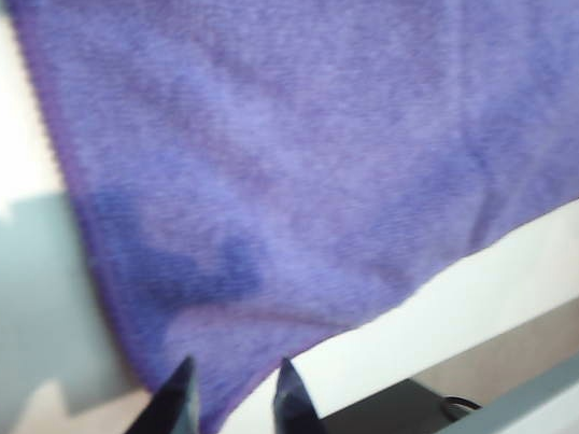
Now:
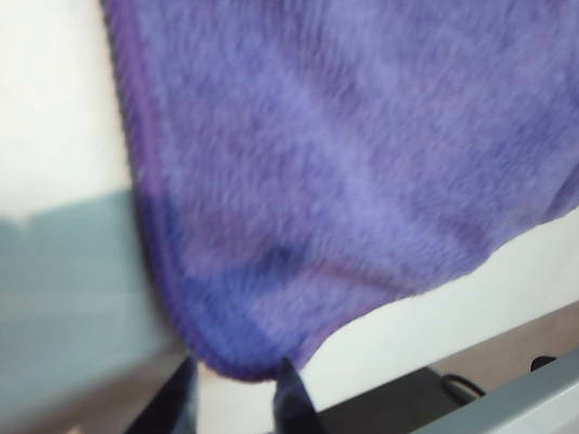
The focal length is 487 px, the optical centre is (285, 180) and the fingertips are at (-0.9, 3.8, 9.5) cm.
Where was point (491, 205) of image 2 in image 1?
[403, 248]
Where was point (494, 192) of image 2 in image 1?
[405, 237]
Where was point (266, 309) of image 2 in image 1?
[216, 352]
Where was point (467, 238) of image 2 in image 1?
[390, 276]
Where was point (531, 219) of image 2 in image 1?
[454, 253]
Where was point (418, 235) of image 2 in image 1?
[341, 279]
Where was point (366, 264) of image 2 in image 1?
[296, 308]
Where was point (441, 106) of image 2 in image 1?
[347, 173]
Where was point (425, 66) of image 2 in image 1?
[324, 146]
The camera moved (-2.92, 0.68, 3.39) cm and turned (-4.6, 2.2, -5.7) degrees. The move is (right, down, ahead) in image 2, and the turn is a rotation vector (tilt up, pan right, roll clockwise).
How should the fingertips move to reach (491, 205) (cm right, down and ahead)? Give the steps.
Same point in image 1: (403, 248)
Lens distortion: small
Without the rotation = (403, 248) rotated by (4.6, -2.2, 5.7) degrees = (377, 218)
Parallax in x = 377 − 491 = -114 px
Pixels from centre = 377 − 285 = 92 px
Depth = (focal length × move right − pixels from centre × move ahead) ÷ parallax = (487 × (-2.92) − 92 × 3.39) ÷ (-114) = (-1422.04 − 311.88) ÷ (-114) = -1733.92 ÷ (-114) = 15.2 cm
Right of the camera = (x − centre x) × depth ÷ focal length = (491 − 285) × 15.2 ÷ 487 = 6.4 cm
Down from the camera = (y − centre y) × depth ÷ focal length = (205 − 180) × 15.2 ÷ 487 = 0.8 cm
From the fingertips = (right, down, depth) − fingertips = (6.4, 0.8, 15.2) − (-0.9, 3.8, 9.5) = (7.3, -3.0, 5.7) cm
Between the fingers? no
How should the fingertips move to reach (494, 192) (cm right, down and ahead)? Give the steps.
Same point in image 1: (405, 237)
Lens distortion: small
Without the rotation = (405, 237) rotated by (4.6, -2.2, 5.7) degrees = (380, 208)
Parallax in x = 380 − 494 = -114 px
Pixels from centre = 380 − 285 = 95 px
Depth = (focal length × move right − pixels from centre × move ahead) ÷ parallax = (487 × (-2.92) − 95 × 3.39) ÷ (-114) = (-1422.04 − 322.05) ÷ (-114) = -1744.09 ÷ (-114) = 15.3 cm
Right of the camera = (x − centre x) × depth ÷ focal length = (494 − 285) × 15.3 ÷ 487 = 6.6 cm
Down from the camera = (y − centre y) × depth ÷ focal length = (192 − 180) × 15.3 ÷ 487 = 0.4 cm
From the fingertips = (right, down, depth) − fingertips = (6.6, 0.4, 15.3) − (-0.9, 3.8, 9.5) = (7.5, -3.4, 5.8) cm
Between the fingers? no
